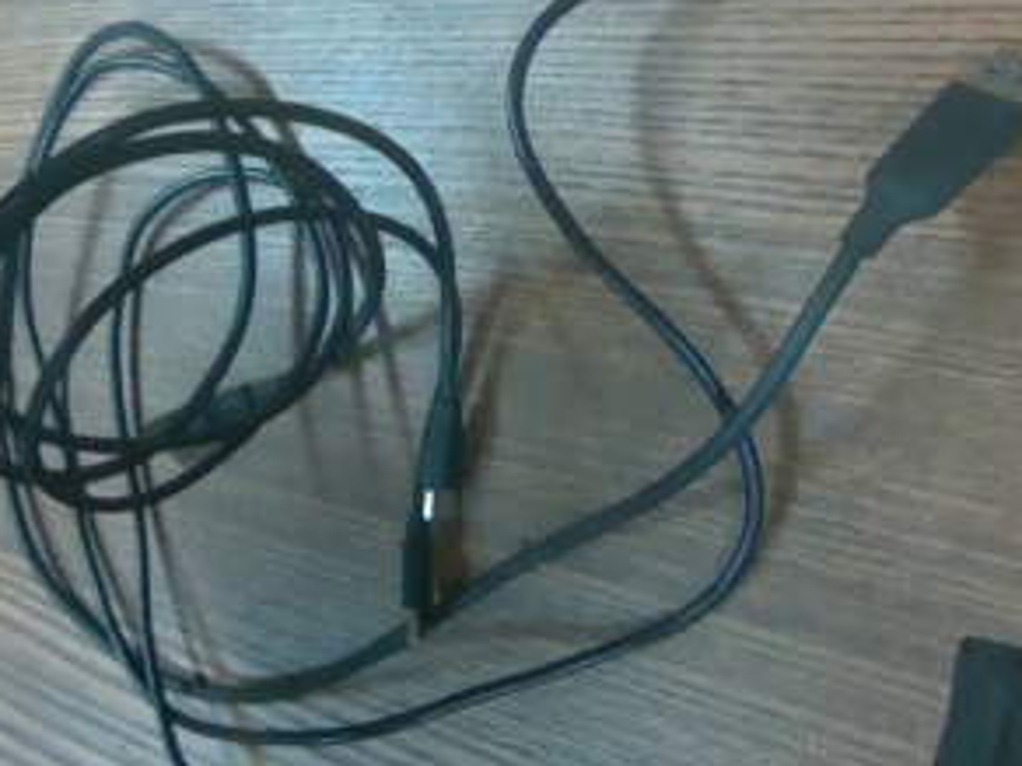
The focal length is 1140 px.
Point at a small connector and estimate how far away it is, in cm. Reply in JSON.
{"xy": [967, 127], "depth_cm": 19.6}
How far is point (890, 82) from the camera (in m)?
0.216
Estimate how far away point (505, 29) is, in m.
0.264
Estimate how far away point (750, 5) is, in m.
0.233
